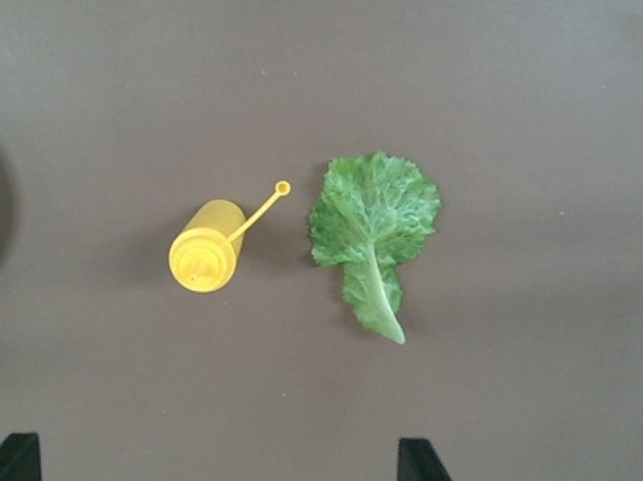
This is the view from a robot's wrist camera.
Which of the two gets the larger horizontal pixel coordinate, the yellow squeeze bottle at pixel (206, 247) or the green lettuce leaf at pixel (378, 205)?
The green lettuce leaf

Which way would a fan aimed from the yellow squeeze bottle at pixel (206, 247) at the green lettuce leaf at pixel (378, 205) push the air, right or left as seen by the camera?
Right

